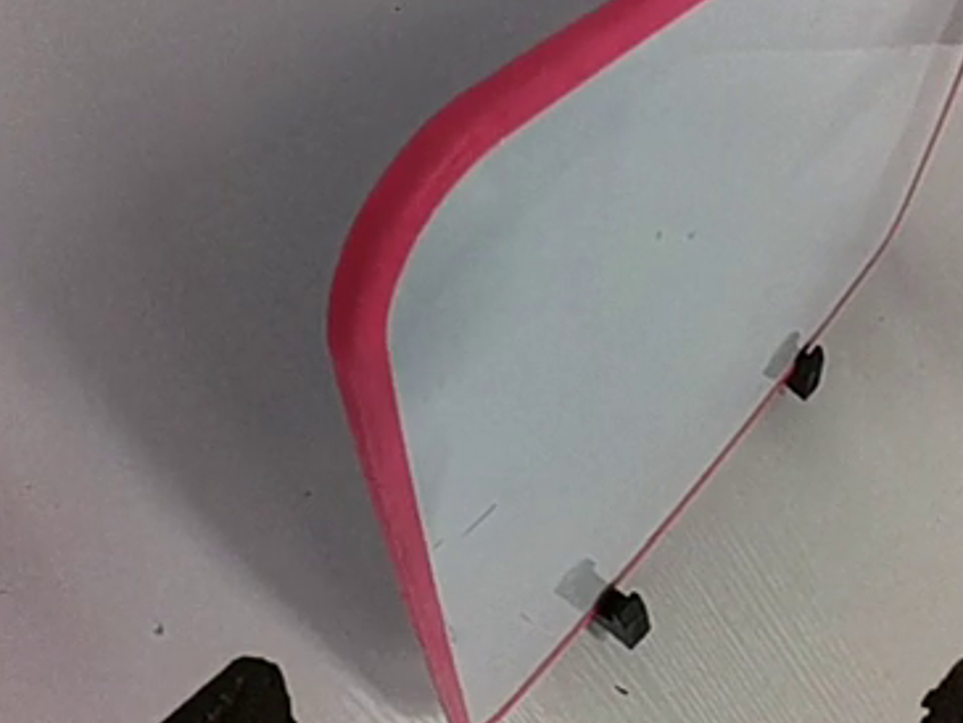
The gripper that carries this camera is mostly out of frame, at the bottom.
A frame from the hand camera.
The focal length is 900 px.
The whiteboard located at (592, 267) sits 8 centimetres from the gripper's fingertips.
